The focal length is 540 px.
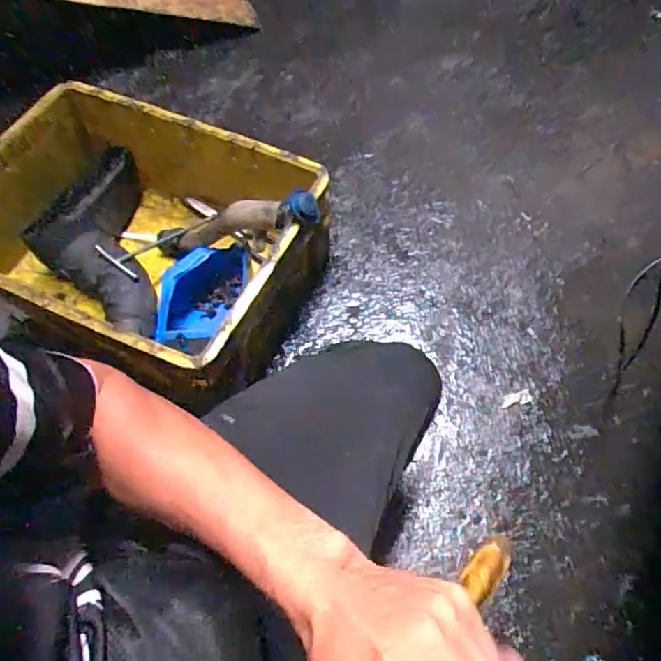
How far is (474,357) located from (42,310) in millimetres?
700

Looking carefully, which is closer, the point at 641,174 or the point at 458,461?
the point at 458,461

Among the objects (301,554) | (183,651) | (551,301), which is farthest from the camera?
(551,301)

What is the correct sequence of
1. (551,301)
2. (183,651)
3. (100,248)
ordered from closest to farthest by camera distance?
(183,651)
(100,248)
(551,301)

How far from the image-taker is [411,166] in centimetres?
123.7

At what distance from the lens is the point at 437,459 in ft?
2.882

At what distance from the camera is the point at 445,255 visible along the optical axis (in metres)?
1.110

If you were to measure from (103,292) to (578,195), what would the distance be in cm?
103.2

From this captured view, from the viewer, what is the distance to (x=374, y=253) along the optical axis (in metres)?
1.129

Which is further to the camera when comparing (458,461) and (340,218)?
(340,218)

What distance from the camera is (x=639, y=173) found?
121.1 centimetres

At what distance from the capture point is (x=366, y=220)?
123.9 centimetres

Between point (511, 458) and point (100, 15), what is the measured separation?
4.043ft

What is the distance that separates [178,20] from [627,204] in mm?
1082

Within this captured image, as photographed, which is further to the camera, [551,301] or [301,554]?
[551,301]

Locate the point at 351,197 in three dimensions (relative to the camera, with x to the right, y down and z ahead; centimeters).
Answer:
(4.9, -30.7, 126.2)

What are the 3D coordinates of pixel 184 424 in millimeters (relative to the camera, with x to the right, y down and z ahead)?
(-108, 69, 404)

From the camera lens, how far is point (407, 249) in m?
1.128

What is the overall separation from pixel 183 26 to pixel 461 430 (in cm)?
109.0

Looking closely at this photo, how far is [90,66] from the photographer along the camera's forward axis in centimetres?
131.0

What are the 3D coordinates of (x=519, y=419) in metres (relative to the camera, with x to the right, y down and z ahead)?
(0.318, 0.149, 0.916)

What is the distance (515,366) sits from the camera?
3.183 ft

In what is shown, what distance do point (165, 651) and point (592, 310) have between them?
91.8cm
